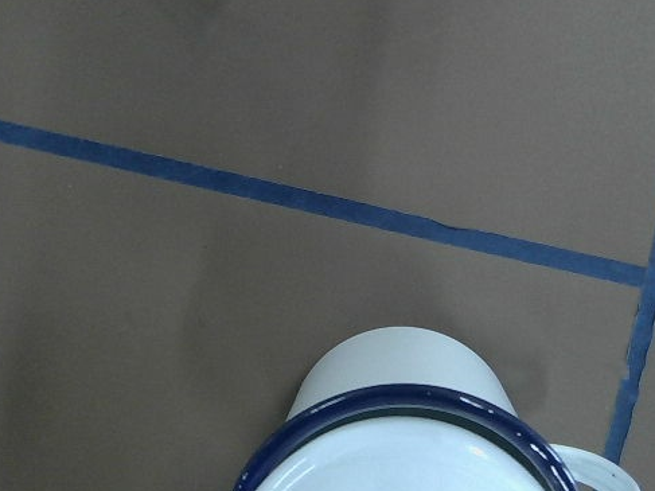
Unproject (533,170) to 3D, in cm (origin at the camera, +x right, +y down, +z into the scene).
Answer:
(9.2, -3.4, 27.5)

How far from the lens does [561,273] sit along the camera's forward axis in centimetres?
27.4

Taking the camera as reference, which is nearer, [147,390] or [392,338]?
[392,338]

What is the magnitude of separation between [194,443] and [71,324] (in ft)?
0.26

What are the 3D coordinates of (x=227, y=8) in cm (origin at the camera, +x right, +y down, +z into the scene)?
(-4.4, -10.6, 28.7)

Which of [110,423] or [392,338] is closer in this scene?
[392,338]

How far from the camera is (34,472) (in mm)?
294

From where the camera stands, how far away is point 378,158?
28.1 centimetres

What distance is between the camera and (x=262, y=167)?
0.937ft

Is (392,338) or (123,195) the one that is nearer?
(392,338)

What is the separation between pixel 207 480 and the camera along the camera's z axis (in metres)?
0.29

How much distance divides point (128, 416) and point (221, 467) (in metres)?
0.05

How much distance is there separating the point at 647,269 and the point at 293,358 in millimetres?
164

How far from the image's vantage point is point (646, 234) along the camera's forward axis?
0.27 m

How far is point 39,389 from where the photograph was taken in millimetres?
293

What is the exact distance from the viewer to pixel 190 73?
28.9cm

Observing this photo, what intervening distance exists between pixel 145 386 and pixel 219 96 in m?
0.14

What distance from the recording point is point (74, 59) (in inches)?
11.54

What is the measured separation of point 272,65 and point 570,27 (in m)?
0.13

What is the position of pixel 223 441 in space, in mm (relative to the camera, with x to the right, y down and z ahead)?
(-47, 90, 287)

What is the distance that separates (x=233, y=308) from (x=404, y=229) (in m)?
0.09
